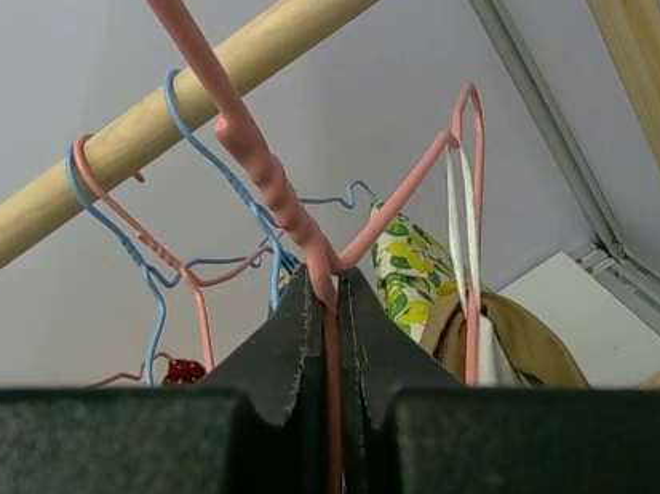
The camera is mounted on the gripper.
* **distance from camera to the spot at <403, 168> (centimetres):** 85
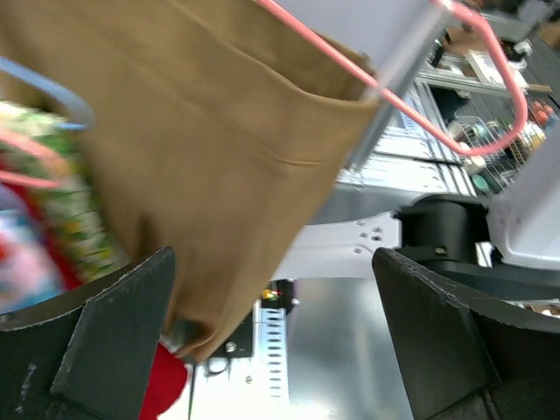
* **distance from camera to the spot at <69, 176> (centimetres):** 25
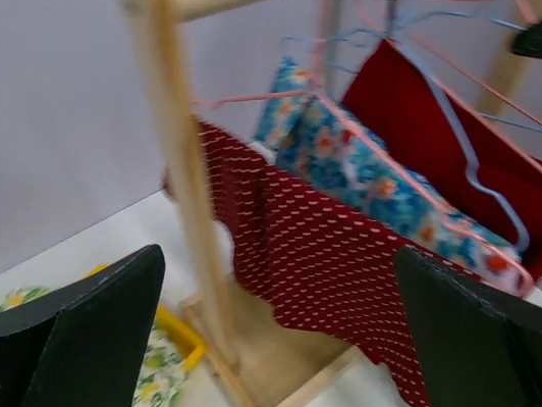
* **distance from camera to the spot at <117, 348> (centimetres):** 11
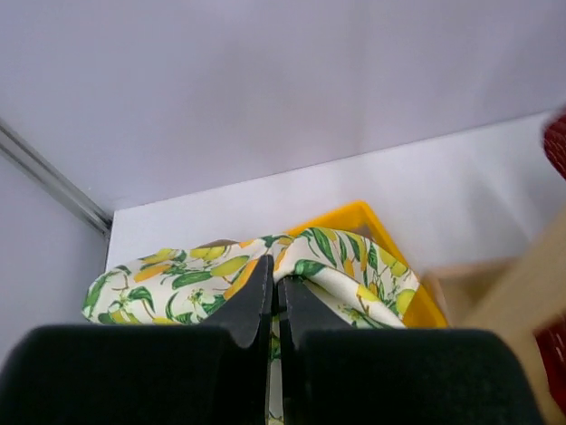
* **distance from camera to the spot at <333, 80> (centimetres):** 58
